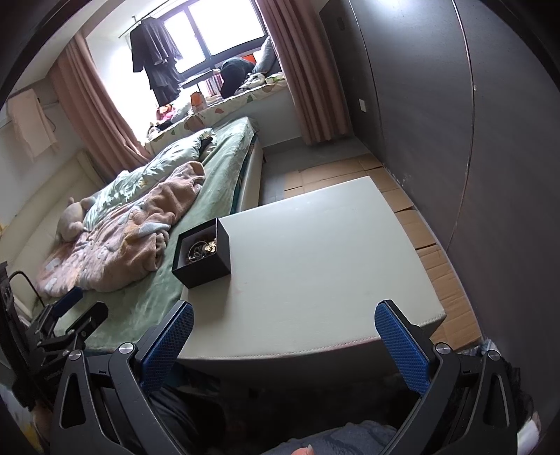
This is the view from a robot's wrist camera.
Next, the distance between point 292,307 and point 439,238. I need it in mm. 790 mm.
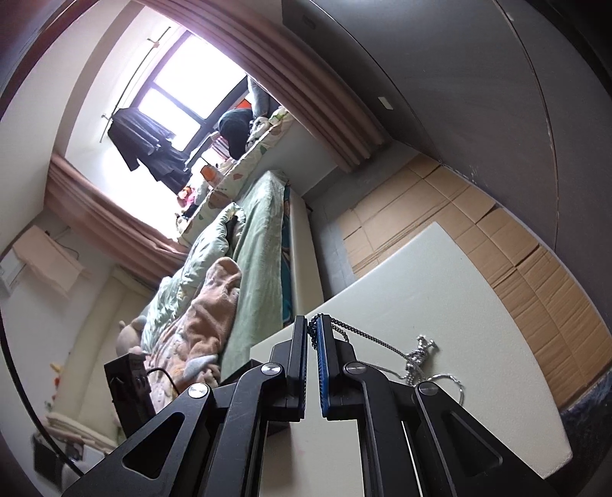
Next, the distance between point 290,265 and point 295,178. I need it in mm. 1014 mm.
